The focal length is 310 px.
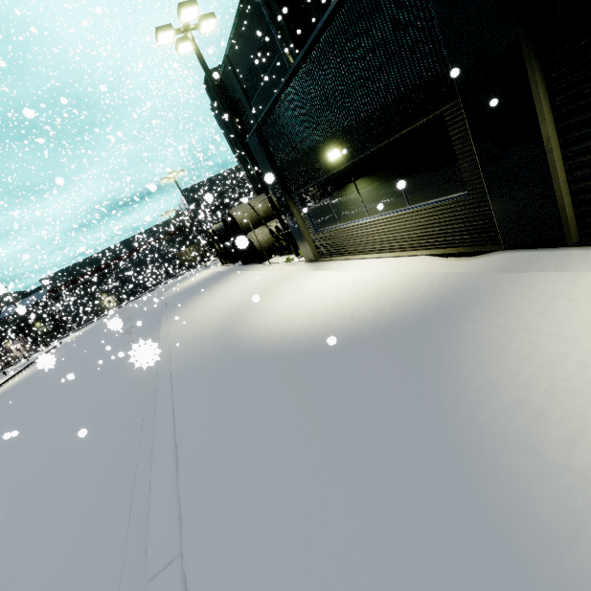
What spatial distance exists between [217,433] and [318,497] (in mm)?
1953

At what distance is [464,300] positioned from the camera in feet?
13.8

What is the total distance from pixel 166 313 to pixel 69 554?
14.4 meters

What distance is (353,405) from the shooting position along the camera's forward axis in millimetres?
3312

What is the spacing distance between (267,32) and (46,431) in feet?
79.7

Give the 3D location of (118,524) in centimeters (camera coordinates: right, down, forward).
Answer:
(-219, 283, 373)

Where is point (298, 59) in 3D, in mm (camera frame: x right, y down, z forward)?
(60, -5296, 6940)

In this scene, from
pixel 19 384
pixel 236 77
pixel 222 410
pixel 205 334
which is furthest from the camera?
pixel 236 77

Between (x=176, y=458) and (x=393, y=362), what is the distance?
302cm

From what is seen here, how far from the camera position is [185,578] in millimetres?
2405

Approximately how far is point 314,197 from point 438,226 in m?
4.73

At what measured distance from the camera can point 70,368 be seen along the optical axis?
57.4 feet

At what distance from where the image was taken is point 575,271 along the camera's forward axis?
12.8 feet

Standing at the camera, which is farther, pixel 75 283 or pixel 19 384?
pixel 75 283

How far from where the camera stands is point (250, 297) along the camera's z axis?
427 inches

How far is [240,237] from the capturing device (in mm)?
2630

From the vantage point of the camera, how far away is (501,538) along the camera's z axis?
1755mm

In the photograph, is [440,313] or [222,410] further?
[222,410]

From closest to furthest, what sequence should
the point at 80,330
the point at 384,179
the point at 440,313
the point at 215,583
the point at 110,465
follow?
the point at 215,583 → the point at 440,313 → the point at 110,465 → the point at 384,179 → the point at 80,330

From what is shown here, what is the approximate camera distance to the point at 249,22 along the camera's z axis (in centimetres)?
2070

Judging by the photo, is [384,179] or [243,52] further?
[243,52]

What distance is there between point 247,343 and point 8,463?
715cm

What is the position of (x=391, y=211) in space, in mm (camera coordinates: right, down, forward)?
(2335, -2055, 7533)
